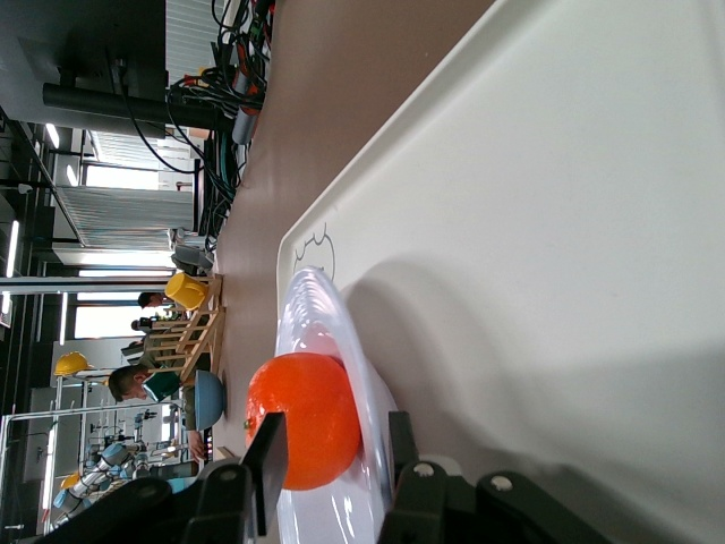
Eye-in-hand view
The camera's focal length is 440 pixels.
The depth of the point at (666, 40) is 10 centimetres.
Measured from the camera, the point at (274, 228) is 51 centimetres away.
Comparing the point at (201, 509) with the point at (476, 134), the object at greater depth is the point at (476, 134).
Checking the point at (539, 43) against the point at (679, 75), the one with less depth is the point at (679, 75).
The camera is separated from the point at (265, 238) by 56 centimetres.
